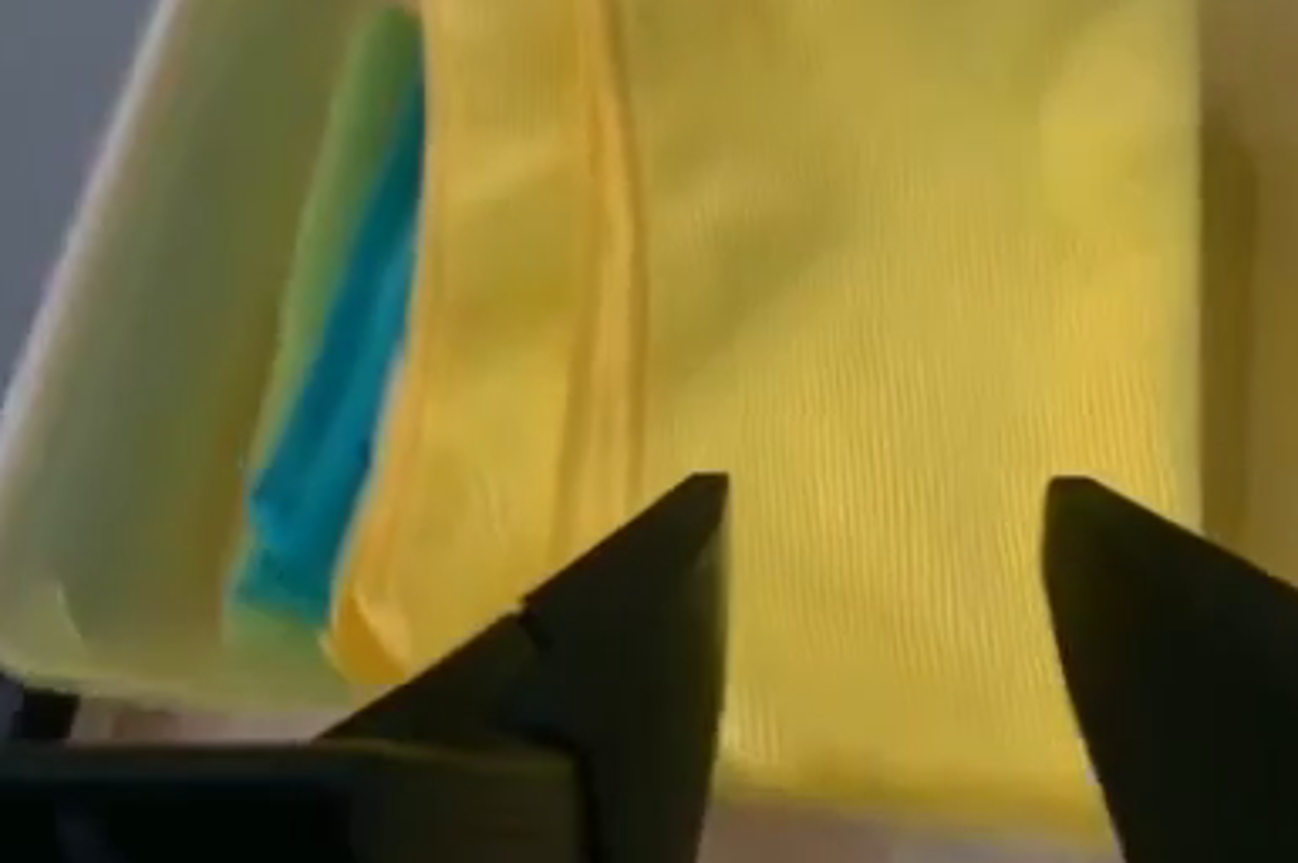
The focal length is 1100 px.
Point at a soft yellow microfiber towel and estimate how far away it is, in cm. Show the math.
Position in the image: (817, 156)
Opposite edges: (423, 238), (1195, 336)
Size in pixels = √((1195 − 423)² + (336 − 238)²) = 778 px
Actual size ≈ 14.7 cm
Depth = focal length × actual size / size in pixels = 1100 × 14.7 / 778 = 20.8 cm
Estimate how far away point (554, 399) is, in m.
0.209
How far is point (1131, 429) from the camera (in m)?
0.194
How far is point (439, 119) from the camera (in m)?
0.215
